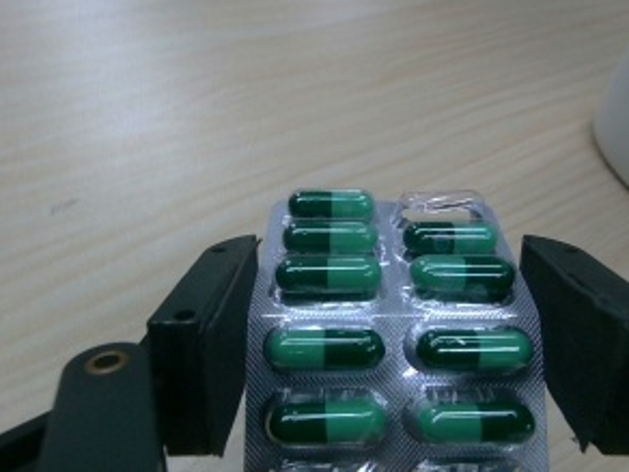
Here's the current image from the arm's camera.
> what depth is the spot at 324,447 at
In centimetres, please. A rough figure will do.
8 centimetres
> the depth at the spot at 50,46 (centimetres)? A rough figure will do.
26 centimetres
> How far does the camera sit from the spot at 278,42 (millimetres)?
274 millimetres
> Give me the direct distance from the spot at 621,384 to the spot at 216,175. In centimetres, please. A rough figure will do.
18 centimetres
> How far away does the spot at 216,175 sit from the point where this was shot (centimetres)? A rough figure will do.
21 centimetres
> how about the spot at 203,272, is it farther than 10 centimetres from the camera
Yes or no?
No
